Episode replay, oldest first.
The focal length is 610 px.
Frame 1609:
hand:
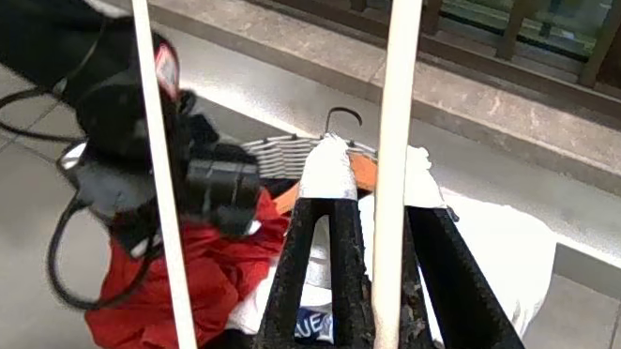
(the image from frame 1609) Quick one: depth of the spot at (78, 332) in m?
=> 1.023
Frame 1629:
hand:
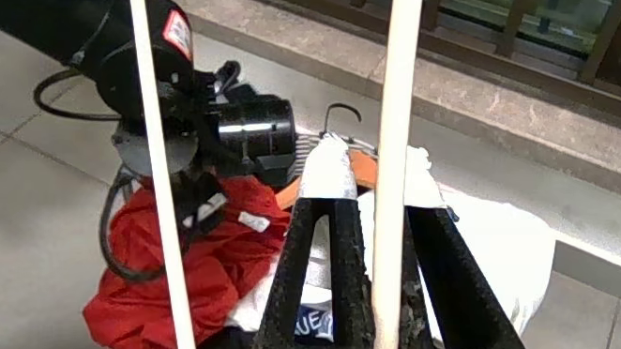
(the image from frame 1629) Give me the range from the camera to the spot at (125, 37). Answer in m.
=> 0.375
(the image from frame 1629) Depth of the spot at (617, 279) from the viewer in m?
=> 0.999
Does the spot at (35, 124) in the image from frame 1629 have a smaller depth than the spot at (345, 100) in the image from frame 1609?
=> nope
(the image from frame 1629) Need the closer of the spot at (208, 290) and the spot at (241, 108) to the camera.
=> spot at (241, 108)
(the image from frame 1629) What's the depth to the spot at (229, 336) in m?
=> 0.644
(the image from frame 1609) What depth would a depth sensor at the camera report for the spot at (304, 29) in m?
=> 1.053
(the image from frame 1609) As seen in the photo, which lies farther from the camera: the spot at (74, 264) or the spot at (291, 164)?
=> spot at (74, 264)
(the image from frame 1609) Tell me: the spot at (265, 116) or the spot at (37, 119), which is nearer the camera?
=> spot at (265, 116)
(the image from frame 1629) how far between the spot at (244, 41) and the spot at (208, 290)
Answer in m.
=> 0.551
